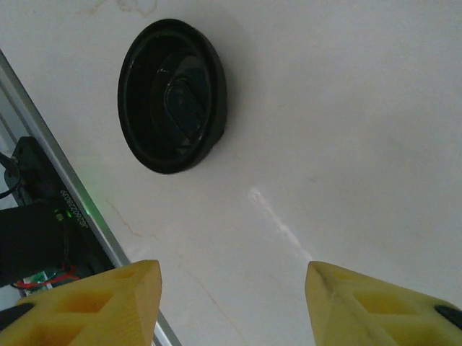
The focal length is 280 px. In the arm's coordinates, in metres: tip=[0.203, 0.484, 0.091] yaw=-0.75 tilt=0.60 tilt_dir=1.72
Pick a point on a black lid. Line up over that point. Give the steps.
Black lid: pixel (174, 94)
Spot straight below the gripper: (297, 218)
Offset right in the image: about -0.084 m
Offset up in the image: about 0.075 m
Image right, in the arm's axes = (cos(yaw), sin(yaw)) = (cos(-0.75), sin(-0.75)) = (0.732, -0.682)
Image up, in the arm's axes = (-sin(yaw), cos(yaw)) = (0.682, 0.732)
Move = offset right * image right + offset up * image up = -0.084 * (0.732, -0.682) + 0.075 * (0.682, 0.732) = (-0.010, 0.112) m
Goal = tip + move = (0.203, 0.484) + (-0.010, 0.112) = (0.193, 0.596) m
Length of the move = sqrt((-0.010)^2 + 0.112^2) = 0.112 m
Already lined up (within 0.02 m)? 0.112 >= 0.02, so no
